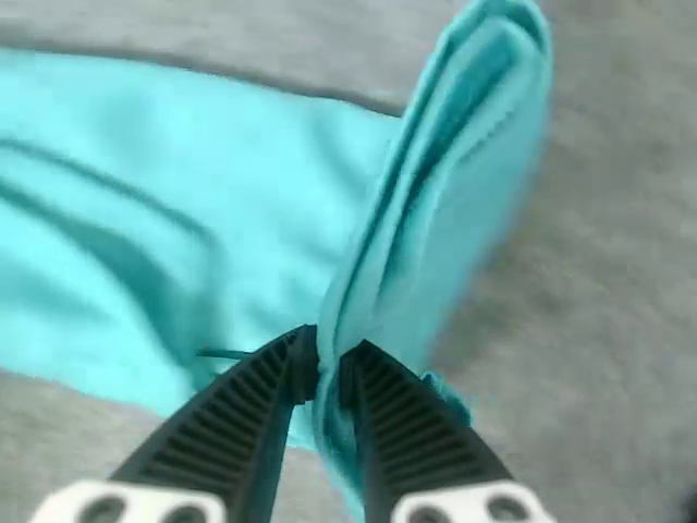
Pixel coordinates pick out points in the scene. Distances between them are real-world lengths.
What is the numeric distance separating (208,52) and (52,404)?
0.158 metres

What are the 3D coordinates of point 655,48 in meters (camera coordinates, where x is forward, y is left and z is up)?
(0.172, -0.104, 0.075)

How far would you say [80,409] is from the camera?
0.686ft

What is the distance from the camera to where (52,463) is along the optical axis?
215 mm

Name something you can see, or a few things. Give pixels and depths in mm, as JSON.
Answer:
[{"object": "teal shirt", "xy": [131, 217], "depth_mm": 179}]

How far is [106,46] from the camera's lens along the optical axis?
0.172m

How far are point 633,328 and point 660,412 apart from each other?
0.041 m

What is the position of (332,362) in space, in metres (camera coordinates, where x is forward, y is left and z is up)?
(0.128, 0.007, -0.026)

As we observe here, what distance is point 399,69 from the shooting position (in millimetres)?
174

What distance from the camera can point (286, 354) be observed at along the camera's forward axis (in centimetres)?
12.0

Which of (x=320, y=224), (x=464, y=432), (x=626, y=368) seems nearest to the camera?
(x=464, y=432)

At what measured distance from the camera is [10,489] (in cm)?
21.9

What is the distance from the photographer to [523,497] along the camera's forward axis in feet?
0.244

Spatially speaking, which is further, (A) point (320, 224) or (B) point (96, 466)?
(B) point (96, 466)

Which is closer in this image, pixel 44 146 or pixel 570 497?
pixel 44 146

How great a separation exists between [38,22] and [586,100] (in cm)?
19.5

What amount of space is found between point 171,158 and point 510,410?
0.166 m

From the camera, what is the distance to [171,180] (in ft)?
0.577
